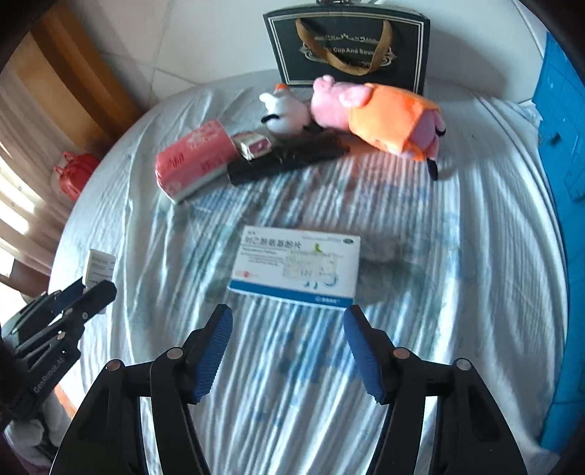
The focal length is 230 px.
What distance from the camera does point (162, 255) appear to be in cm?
26.8

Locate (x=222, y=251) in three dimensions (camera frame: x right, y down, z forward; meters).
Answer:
(-0.075, 0.002, 0.251)

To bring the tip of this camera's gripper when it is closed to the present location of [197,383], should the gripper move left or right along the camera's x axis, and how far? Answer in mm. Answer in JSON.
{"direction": "left", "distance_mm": 33}

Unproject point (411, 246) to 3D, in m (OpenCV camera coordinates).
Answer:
(0.126, -0.003, 0.207)

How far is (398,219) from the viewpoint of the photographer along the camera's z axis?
0.728 ft

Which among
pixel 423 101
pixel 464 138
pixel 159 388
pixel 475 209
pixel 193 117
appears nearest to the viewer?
pixel 159 388

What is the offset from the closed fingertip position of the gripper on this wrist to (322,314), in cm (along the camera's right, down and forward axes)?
(3.0, 2.4, 7.2)

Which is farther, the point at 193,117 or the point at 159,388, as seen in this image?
the point at 193,117

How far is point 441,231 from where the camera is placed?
20.5cm

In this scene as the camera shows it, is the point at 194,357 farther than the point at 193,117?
No

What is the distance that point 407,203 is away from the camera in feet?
0.743

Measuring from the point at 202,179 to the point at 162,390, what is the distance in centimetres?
27.9

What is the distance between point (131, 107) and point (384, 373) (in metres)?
0.897

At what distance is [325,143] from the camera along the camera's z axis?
25.4 centimetres

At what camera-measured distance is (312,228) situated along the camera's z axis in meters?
0.239

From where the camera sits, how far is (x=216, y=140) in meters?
0.256

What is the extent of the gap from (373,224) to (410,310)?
96 millimetres

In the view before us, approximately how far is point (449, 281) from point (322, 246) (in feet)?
0.449

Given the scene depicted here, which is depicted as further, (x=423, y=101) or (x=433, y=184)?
(x=433, y=184)

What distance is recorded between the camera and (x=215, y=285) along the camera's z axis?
0.236m

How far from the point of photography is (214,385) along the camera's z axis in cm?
19.1

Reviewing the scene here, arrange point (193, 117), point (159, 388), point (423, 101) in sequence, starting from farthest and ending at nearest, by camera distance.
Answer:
1. point (193, 117)
2. point (423, 101)
3. point (159, 388)

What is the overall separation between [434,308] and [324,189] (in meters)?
0.178

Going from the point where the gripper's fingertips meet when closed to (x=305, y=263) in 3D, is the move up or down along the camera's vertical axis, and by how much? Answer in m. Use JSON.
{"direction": "up", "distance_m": 0.023}

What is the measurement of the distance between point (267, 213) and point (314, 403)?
208 mm

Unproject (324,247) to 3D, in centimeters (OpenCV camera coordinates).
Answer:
(3.3, -0.2, 21.1)

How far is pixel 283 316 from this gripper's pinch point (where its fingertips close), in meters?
0.084
